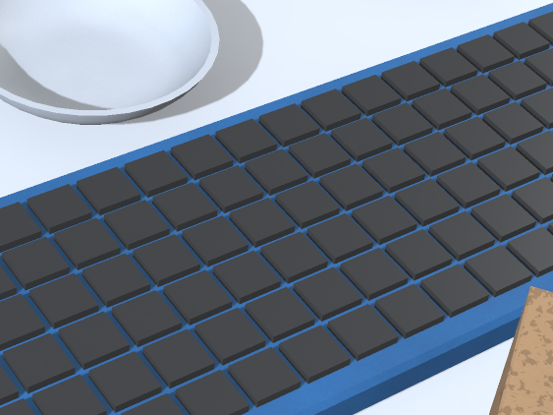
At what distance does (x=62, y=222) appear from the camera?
48.8 cm

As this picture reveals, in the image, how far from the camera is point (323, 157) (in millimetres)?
527

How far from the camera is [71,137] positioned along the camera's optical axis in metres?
0.55

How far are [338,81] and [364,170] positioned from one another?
51mm

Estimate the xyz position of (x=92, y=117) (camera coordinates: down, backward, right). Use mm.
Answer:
(-32, -525, -65)

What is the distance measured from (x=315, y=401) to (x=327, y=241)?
2.66 inches

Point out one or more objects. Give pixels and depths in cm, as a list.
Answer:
- bowl (86, 42): 58.3 cm
- keyboard (242, 266): 48.2 cm

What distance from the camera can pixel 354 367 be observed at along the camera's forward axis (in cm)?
46.0

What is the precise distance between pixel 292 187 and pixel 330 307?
6.0cm

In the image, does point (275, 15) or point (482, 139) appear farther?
point (275, 15)

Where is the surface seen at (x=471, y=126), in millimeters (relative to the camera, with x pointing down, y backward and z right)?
(-30, -549, 72)

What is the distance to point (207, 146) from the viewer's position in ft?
1.72

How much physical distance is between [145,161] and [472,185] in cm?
11.6

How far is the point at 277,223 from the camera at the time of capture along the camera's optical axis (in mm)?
499

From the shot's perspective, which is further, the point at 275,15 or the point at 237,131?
the point at 275,15

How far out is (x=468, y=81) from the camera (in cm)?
56.9

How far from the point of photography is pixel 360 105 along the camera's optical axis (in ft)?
1.81
